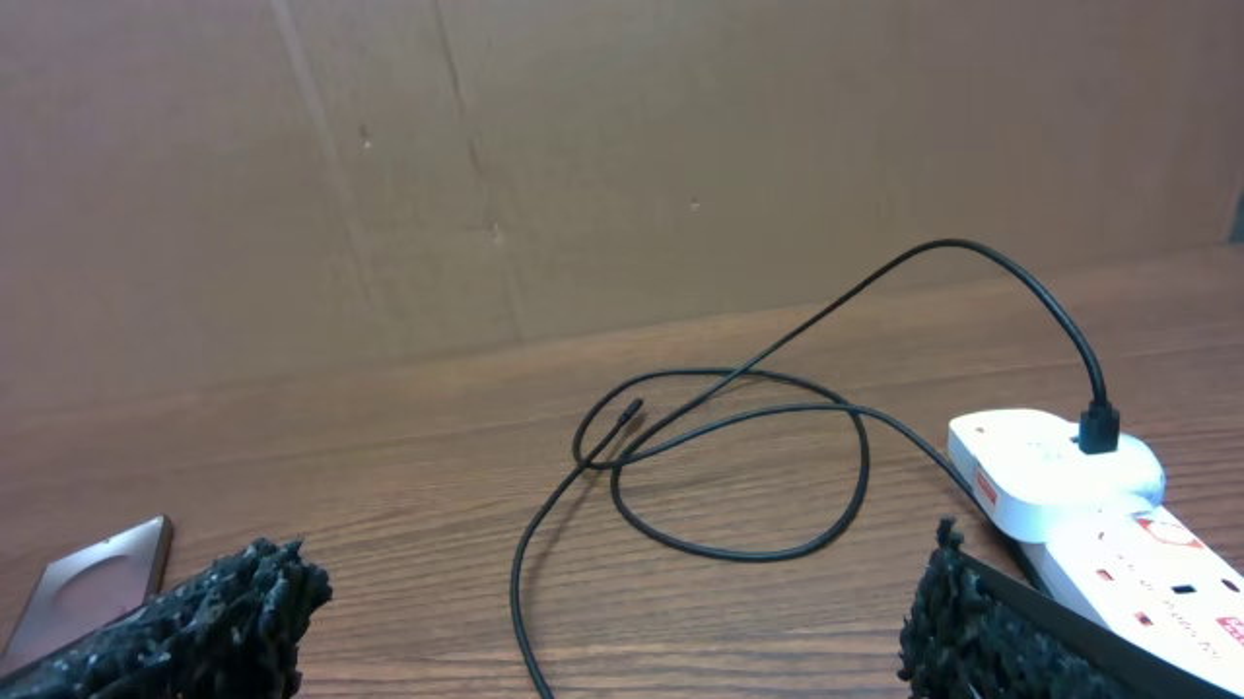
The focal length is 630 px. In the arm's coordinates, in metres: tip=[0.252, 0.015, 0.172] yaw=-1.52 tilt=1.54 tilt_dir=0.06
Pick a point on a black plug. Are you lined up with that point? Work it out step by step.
Black plug: at (1099, 418)
Going straight down, the gripper lands: below the picture
Offset right in the picture ~ 0.196 m
Offset up in the picture ~ 0.169 m
Picture right, in the arm's axes = (cos(yaw), sin(yaw)) = (cos(-1.52), sin(-1.52)) = (0.051, -0.999)
Picture up, in the arm's axes = (-sin(yaw), cos(yaw)) = (0.999, 0.051)
Move = offset right * picture right + offset up * picture up = 0.196 * (0.051, -0.999) + 0.169 * (0.999, 0.051) = (0.179, -0.187) m
New position = tip + move = (0.252, 0.015) + (0.179, -0.187) = (0.431, -0.172) m
Length of the move = sqrt(0.179**2 + (-0.187)**2) = 0.259 m
Lined up (within 0.02 m)? 0.259 >= 0.02, so no
